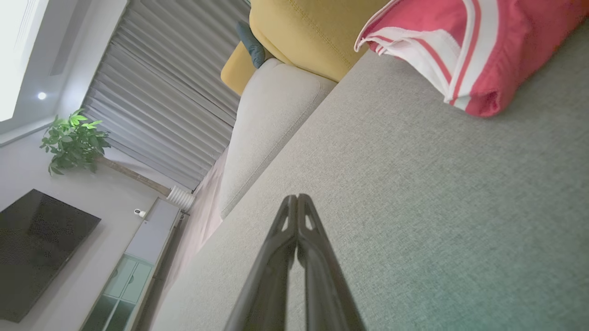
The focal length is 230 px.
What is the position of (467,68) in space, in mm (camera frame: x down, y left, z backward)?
(-74, -111, -142)

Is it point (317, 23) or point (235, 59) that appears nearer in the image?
point (317, 23)

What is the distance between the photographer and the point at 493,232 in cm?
12.2

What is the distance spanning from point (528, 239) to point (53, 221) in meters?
3.40

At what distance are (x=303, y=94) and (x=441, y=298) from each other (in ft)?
2.04

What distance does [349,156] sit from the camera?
24.2 cm

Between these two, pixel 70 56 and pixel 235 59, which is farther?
pixel 70 56

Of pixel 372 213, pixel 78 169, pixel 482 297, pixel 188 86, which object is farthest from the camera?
pixel 188 86

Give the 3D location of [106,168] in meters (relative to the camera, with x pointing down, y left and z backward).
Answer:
(-0.222, 2.728, -3.221)

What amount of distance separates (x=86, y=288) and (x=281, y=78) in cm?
261.3

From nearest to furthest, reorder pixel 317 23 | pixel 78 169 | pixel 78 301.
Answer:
pixel 317 23 → pixel 78 301 → pixel 78 169

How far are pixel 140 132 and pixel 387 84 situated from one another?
4431 millimetres

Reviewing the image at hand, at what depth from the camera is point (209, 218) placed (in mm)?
2300

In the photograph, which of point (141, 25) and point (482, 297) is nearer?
point (482, 297)

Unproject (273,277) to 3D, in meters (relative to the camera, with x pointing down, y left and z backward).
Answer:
(0.027, 0.006, -0.065)

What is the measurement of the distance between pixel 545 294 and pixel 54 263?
3.11 m

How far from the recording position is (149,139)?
3.80 metres

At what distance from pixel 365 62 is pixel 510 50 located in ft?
0.86

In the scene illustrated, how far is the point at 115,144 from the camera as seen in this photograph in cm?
377.0

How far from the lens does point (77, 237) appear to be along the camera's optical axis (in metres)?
2.28

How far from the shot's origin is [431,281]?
0.439 ft

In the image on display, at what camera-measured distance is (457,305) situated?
120mm

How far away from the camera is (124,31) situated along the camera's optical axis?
300.1 cm
